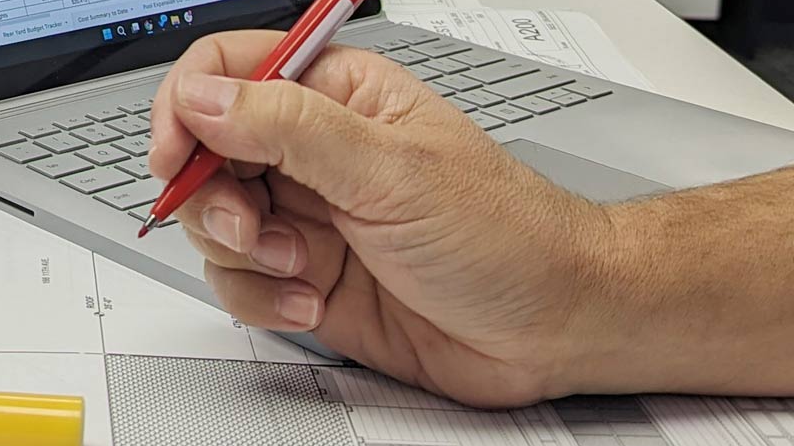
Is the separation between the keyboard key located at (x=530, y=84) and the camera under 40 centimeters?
No
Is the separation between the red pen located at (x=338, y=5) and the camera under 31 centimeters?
No
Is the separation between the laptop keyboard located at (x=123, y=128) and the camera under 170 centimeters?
Yes
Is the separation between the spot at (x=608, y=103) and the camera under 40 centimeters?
No
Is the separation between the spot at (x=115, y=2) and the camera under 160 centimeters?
Yes
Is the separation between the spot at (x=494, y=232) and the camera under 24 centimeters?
No
